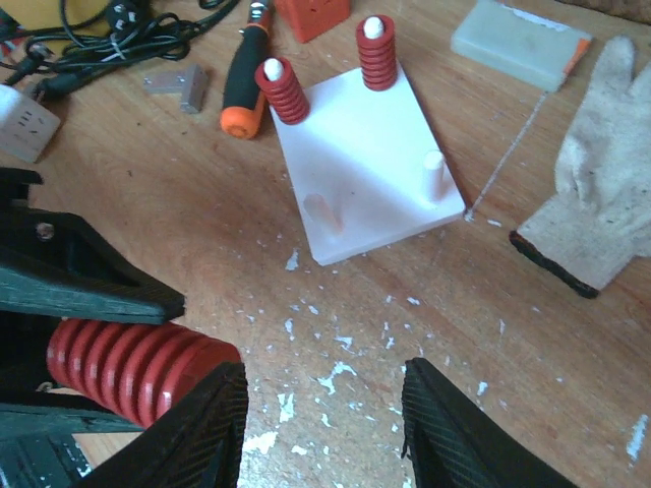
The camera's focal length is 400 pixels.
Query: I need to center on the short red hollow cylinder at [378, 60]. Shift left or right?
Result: Right!
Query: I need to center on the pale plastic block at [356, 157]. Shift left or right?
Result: Right!
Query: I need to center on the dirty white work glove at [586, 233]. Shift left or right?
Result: Right!
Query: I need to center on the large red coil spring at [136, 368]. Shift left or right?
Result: Left!
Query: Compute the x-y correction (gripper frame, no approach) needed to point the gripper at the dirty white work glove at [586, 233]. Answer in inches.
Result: To line the gripper up with the dirty white work glove at [586, 233] in its own frame, it should move 7.0 in right and 1.7 in down.
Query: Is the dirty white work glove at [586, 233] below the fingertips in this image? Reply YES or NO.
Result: NO.
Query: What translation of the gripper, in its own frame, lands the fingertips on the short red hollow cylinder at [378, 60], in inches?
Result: You'd move 1.5 in right, 2.4 in up and 10.4 in forward.
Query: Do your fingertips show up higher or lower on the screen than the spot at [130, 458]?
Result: In the frame, the fingertips appear higher than the spot at [130, 458].
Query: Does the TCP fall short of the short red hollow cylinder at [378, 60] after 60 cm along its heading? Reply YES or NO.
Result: NO
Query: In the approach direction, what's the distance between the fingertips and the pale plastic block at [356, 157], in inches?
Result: It's 9.8 in.
